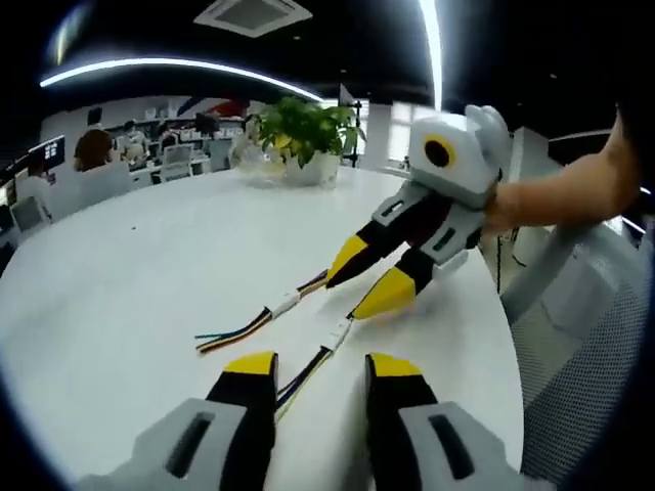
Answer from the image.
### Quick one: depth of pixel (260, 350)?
13.9 centimetres

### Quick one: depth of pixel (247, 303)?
18.1 centimetres

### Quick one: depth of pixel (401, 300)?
14.3 centimetres

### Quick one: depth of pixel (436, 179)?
15.7 centimetres

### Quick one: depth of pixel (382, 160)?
448.0 centimetres

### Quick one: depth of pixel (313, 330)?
16.3 centimetres

